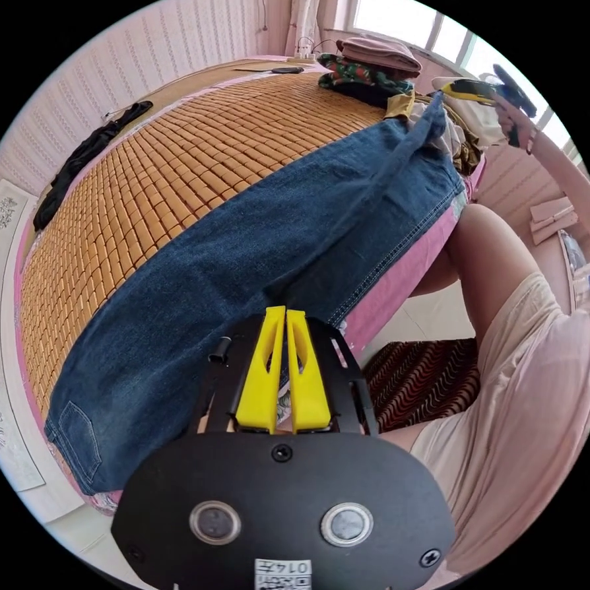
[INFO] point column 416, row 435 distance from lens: 6.4 inches.
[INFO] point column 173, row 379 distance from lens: 6.5 inches.
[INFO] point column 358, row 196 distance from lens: 9.2 inches.
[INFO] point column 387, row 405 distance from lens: 14.8 inches.
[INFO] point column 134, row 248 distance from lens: 8.4 inches.
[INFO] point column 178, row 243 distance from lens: 8.1 inches.
